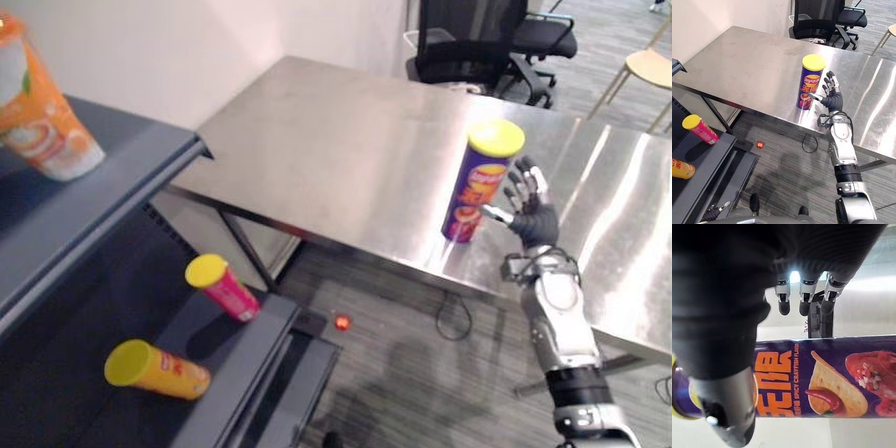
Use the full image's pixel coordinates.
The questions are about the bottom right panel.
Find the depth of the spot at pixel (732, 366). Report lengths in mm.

62 mm

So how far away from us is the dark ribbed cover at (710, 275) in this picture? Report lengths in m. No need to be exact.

0.04 m

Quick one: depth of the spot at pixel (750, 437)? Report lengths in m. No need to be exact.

0.09 m

